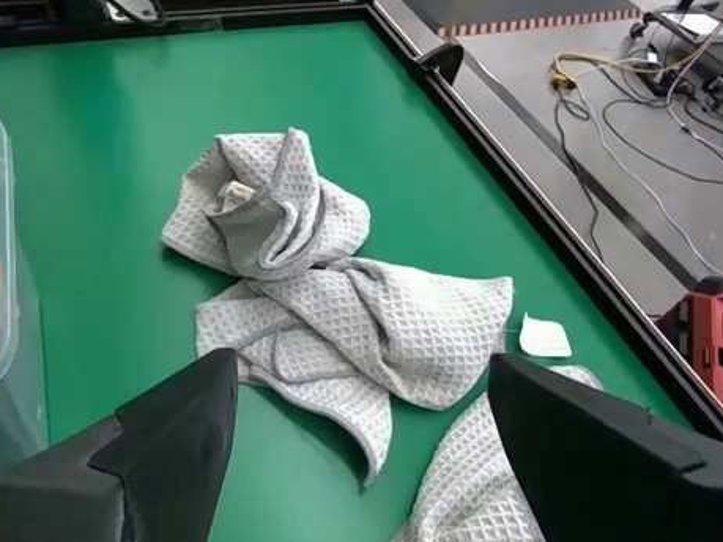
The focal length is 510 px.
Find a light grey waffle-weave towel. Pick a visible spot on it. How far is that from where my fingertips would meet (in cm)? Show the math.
Where the fingertips would meet: at (370, 370), depth: about 10.9 cm
Light grey waffle-weave towel: at (266, 232), depth: about 36.7 cm
Forward = object depth - fingertip depth = 36.7 - 10.9 = 25.8 cm
Right of the fingertips: about -4.9 cm
Down from the fingertips: about -5.5 cm
Straight-line distance = sqrt(forward^2 + right^2 + down^2) = sqrt(25.8^2 + (-4.9)^2 + (-5.5)^2) = 26.8 cm
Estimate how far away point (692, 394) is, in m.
0.409
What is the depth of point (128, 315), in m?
0.389
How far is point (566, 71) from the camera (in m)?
2.528
